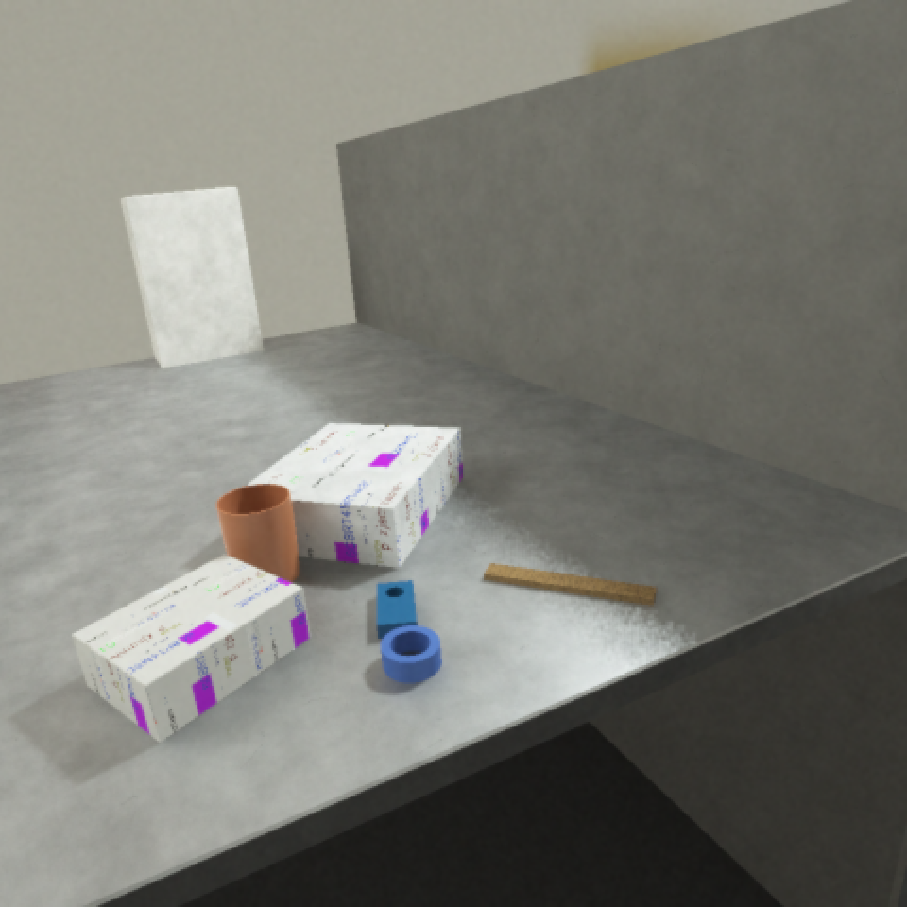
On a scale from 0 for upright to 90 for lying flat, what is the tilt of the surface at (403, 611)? 90 degrees.
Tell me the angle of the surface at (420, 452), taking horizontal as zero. 0 degrees.
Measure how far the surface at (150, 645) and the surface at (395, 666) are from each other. 19 centimeters.
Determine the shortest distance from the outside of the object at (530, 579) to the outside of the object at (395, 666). 11 centimeters.
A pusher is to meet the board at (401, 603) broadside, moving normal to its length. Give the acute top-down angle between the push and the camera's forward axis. 84 degrees.
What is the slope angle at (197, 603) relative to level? 0 degrees.
